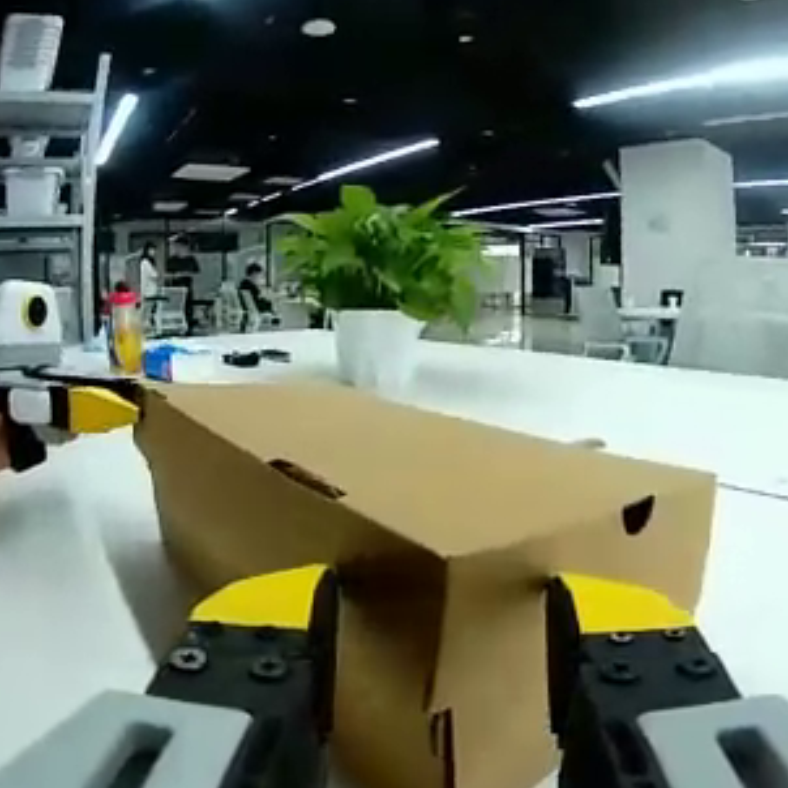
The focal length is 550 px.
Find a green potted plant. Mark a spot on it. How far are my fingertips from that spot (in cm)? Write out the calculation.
Where the fingertips would meet: at (464, 552), depth ≈ 12.8 cm
Green potted plant: at (390, 267), depth ≈ 85.5 cm
Forward = object depth - fingertip depth = 85.5 - 12.8 = 72.7 cm
Right of the fingertips ≈ -5.6 cm
Down from the fingertips ≈ -15.0 cm
Straight-line distance = √(forward² + right² + down²) = √(72.7² + (-5.6)² + (-15.0)²) = 74.4 cm
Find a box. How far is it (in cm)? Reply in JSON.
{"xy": [442, 515], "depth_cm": 13.1}
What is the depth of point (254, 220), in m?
5.582
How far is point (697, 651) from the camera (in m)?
0.072
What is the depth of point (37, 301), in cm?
32.6
